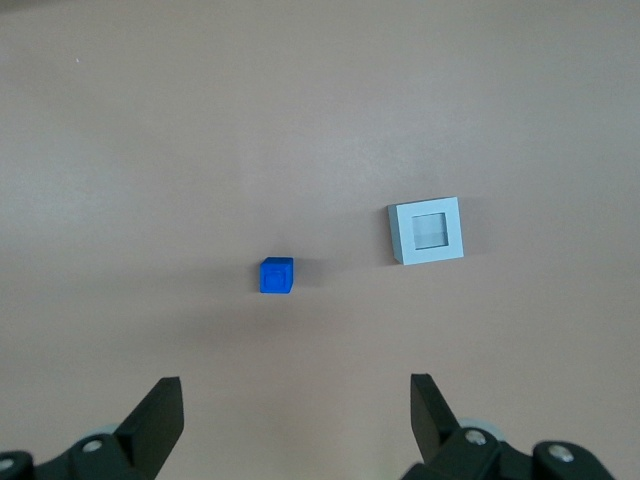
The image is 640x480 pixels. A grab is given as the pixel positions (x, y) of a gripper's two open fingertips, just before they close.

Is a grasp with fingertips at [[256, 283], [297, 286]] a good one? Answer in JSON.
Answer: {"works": true}

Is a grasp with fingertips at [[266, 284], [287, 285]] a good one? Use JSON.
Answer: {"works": false, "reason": "too_narrow"}

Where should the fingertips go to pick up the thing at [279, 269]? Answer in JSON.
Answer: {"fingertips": [[257, 275], [297, 275]]}

